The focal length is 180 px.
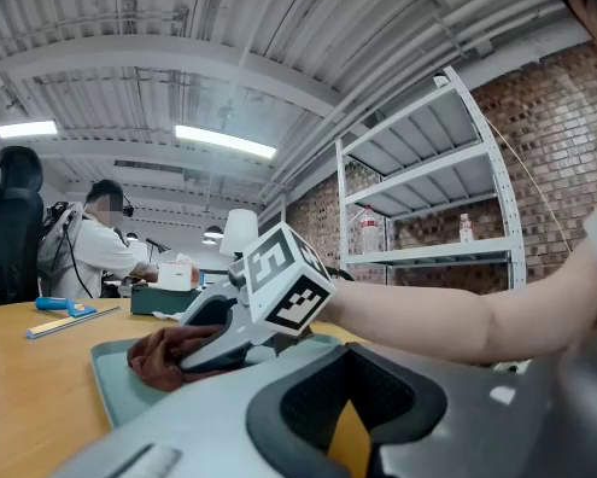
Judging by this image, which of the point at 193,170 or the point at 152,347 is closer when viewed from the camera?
the point at 152,347

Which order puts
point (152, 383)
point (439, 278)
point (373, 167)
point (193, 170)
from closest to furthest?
point (152, 383) < point (439, 278) < point (373, 167) < point (193, 170)

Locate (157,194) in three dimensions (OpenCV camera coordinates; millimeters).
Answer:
(-3413, -1167, 3685)

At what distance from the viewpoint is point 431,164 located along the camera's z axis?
0.76 m

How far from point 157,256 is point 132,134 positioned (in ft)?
8.94

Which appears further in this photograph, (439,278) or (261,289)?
(439,278)

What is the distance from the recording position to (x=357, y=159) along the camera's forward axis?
1356 millimetres

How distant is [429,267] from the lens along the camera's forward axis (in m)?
1.18

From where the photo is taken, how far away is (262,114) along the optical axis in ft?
7.41

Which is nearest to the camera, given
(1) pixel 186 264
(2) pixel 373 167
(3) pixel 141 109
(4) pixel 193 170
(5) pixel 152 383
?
(5) pixel 152 383

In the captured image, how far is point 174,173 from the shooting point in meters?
3.08

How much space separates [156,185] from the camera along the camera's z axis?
138.33 inches

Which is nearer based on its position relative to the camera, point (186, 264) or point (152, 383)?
point (152, 383)

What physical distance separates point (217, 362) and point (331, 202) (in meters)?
2.63

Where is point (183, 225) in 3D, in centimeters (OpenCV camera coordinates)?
(-314.8, -44.1, 447.0)

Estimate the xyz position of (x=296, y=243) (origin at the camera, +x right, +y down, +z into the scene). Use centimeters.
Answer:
(-0.2, 0.4, 16.5)

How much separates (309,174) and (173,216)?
3884 mm

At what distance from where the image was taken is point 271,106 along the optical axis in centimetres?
214.9

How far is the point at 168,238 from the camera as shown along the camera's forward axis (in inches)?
165.40

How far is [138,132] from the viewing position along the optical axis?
6.929 feet

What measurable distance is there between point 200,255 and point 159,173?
2333 mm

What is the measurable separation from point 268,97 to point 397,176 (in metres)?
2.02

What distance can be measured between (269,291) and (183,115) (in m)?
3.08
